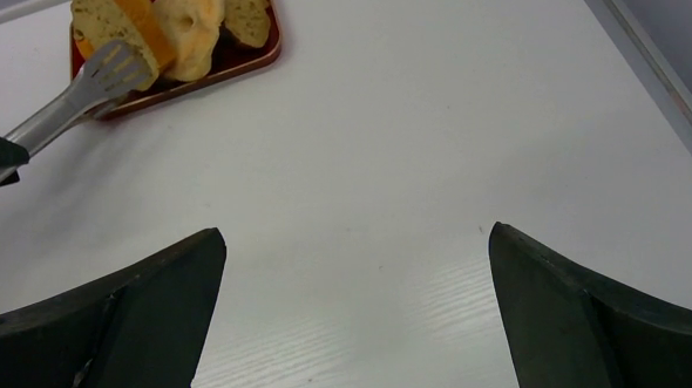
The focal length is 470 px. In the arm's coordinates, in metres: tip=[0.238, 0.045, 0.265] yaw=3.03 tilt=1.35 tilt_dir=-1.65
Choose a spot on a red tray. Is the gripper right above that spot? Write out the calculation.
Red tray: pixel (271, 45)
Going straight down, the gripper lands at: (417, 341)
Error right in the image ≈ -0.136 m
Error up in the image ≈ 0.300 m
Image right, in the arm's axes = (cos(yaw), sin(yaw)) = (cos(3.03), sin(3.03)) = (-0.994, 0.111)
Image up, in the arm's axes = (-sin(yaw), cos(yaw)) = (-0.111, -0.994)
Move = error right × image right + error up × image up = -0.136 × (-0.994, 0.111) + 0.300 × (-0.111, -0.994) = (0.102, -0.313) m
Target = tip + move = (0.238, 0.045) + (0.102, -0.313) = (0.340, -0.268) m
Distance to move = √(0.102² + (-0.313)²) = 0.329 m
Lined up (within 0.02 m)? 0.329 ≥ 0.02, so no
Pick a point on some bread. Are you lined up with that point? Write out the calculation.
Bread: pixel (102, 12)
Going straight down, the gripper lands at: (417, 341)
Error right in the image ≈ -0.274 m
Error up in the image ≈ 0.290 m
Image right, in the arm's axes = (cos(yaw), sin(yaw)) = (cos(3.03), sin(3.03)) = (-0.994, 0.111)
Image up, in the arm's axes = (-sin(yaw), cos(yaw)) = (-0.111, -0.994)
Move = error right × image right + error up × image up = -0.274 × (-0.994, 0.111) + 0.290 × (-0.111, -0.994) = (0.240, -0.319) m
Target = tip + move = (0.238, 0.045) + (0.240, -0.319) = (0.478, -0.274) m
Distance to move = √(0.240² + (-0.319)²) = 0.399 m
Lined up (within 0.02 m)? 0.399 ≥ 0.02, so no
